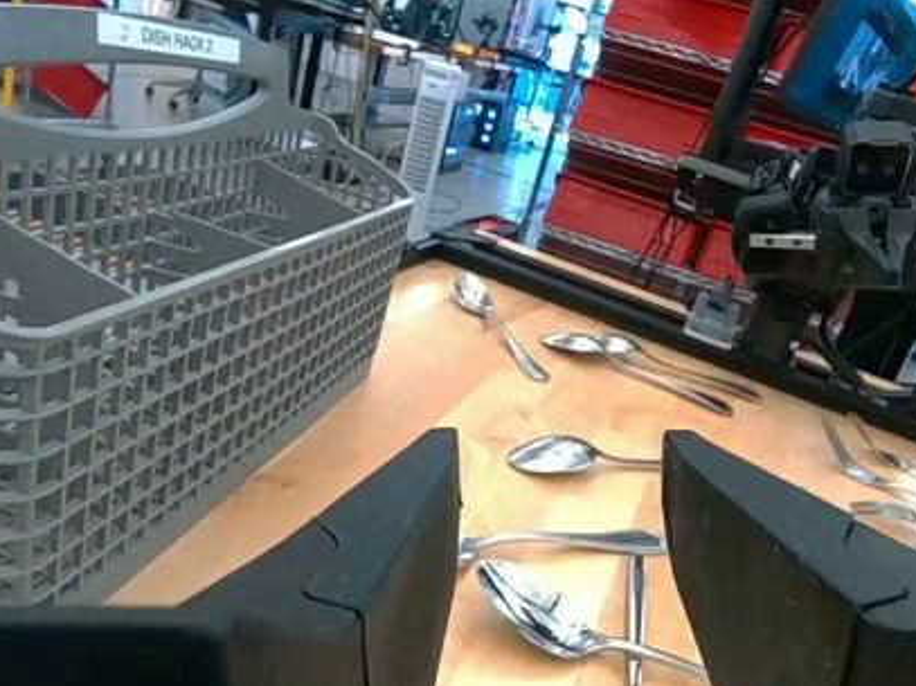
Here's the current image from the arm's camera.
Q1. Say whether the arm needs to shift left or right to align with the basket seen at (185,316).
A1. left

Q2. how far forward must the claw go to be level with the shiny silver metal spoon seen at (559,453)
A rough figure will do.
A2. 0.34 metres

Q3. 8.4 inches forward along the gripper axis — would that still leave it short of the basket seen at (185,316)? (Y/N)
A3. N

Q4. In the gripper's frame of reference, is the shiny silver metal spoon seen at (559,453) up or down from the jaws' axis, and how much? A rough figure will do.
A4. down 0.18 metres

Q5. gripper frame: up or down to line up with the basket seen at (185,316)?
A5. down

